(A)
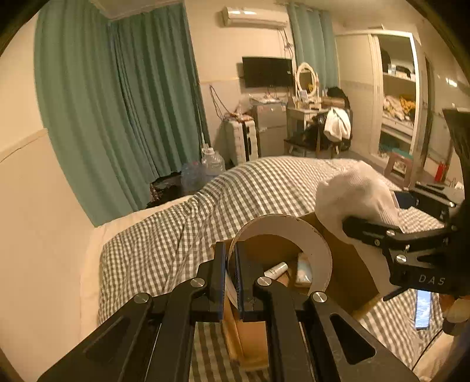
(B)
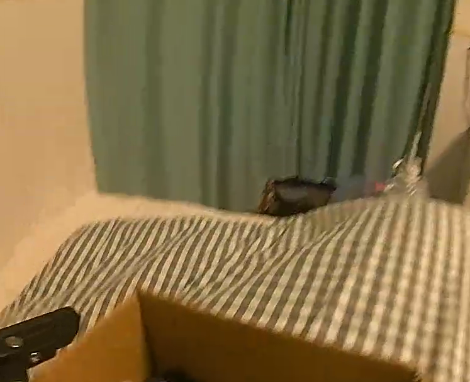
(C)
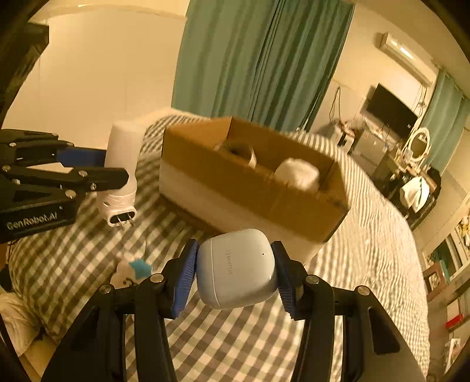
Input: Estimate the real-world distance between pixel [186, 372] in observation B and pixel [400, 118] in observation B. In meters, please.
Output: I'd say 2.22 m.
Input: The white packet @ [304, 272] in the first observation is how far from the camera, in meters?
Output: Roughly 0.28 m from the viewpoint.
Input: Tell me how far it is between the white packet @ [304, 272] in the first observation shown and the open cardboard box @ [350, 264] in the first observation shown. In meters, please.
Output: Just about 0.08 m.
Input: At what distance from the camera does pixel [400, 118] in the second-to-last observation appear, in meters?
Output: That's 2.17 m.
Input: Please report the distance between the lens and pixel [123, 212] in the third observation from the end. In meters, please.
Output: The depth is 1.20 m.
